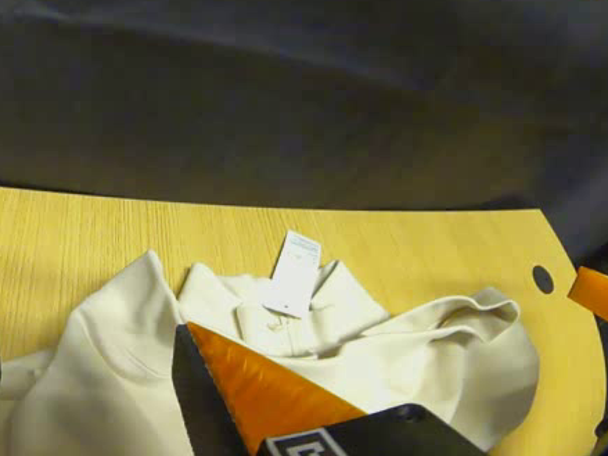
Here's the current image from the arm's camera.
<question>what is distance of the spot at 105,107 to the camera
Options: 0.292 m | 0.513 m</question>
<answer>0.292 m</answer>
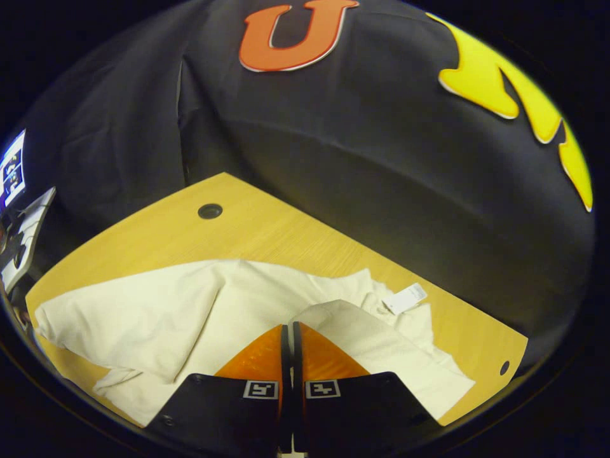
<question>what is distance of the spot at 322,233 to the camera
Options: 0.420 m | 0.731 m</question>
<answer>0.420 m</answer>
